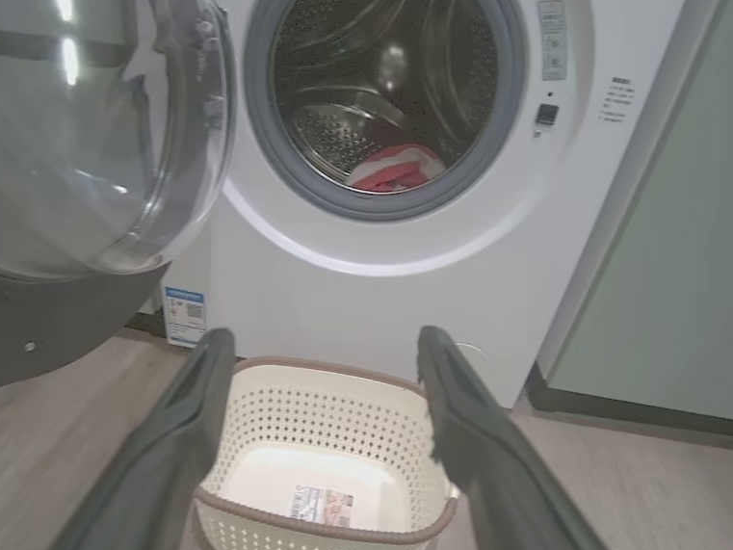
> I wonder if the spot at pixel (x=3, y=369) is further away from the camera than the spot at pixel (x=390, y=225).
no
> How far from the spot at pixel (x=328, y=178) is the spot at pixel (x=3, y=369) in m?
0.445
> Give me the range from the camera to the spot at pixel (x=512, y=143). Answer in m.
0.593
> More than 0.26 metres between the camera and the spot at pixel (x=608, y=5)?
yes
